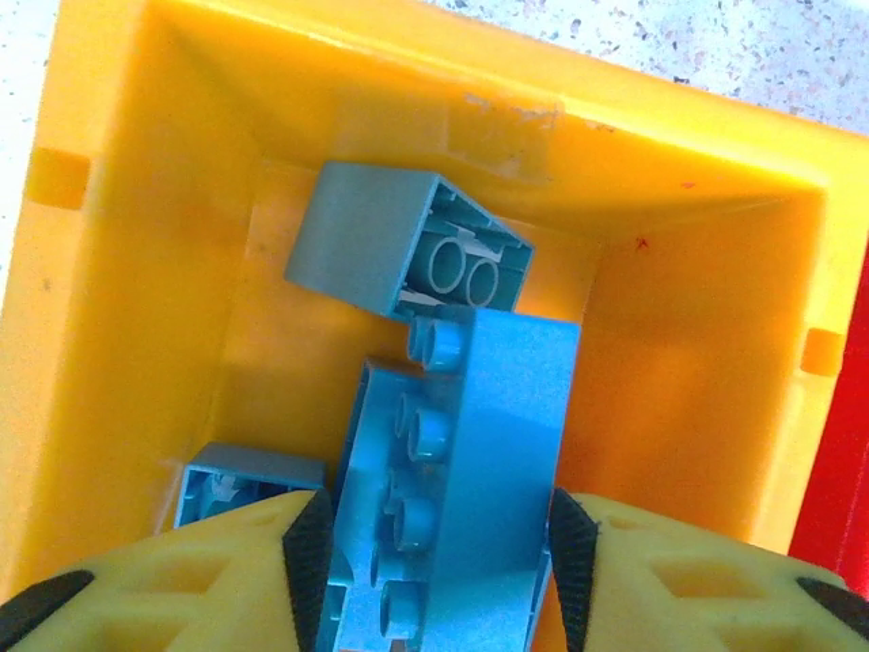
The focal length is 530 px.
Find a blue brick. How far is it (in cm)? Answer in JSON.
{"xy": [397, 243], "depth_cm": 11.1}
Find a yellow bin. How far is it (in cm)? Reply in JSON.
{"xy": [695, 220], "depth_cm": 10.7}
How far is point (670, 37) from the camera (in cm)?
15.8
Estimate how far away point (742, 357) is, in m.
0.090
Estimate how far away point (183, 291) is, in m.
0.099
